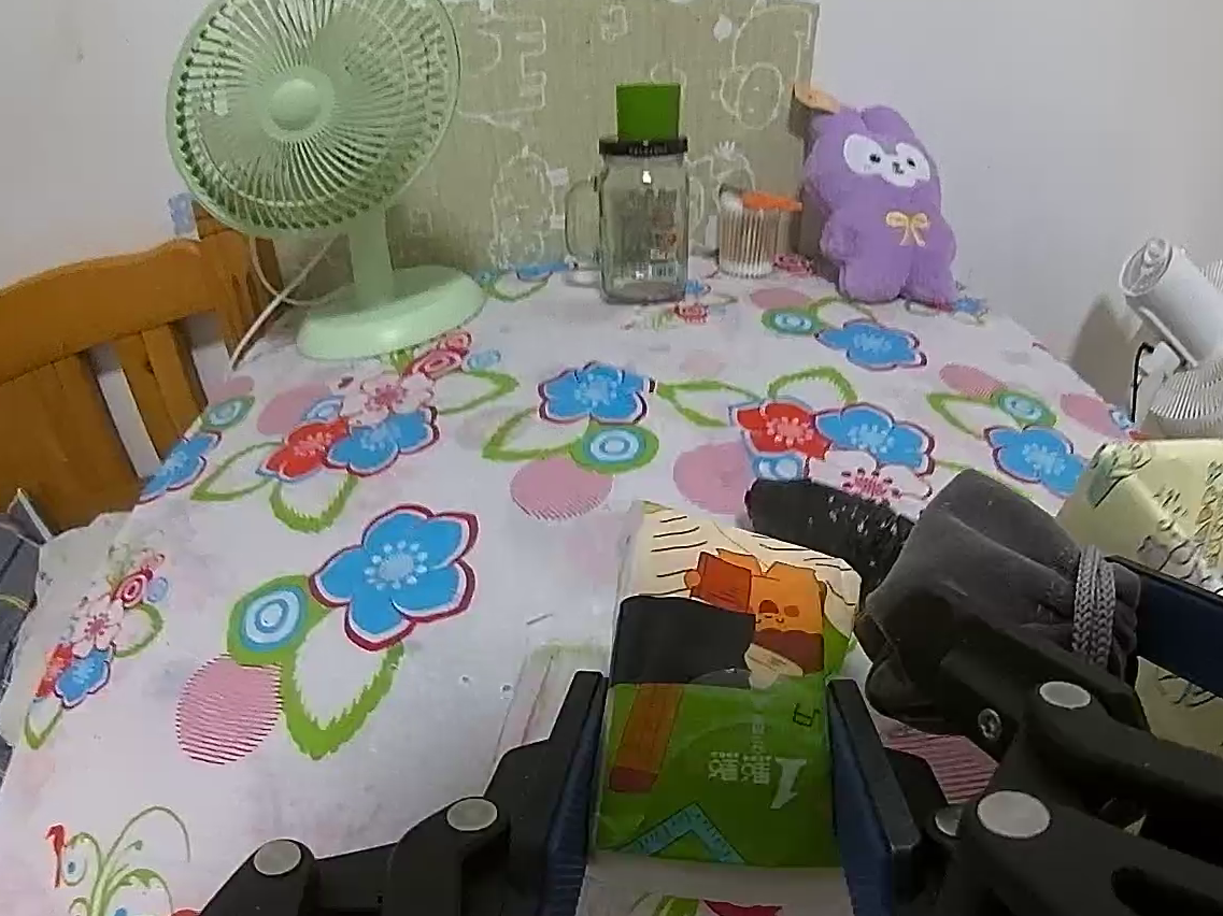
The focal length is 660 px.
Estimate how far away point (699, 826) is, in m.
0.092
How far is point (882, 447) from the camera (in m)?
0.378
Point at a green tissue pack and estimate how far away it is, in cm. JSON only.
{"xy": [716, 739], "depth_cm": 10.1}
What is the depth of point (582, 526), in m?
0.314
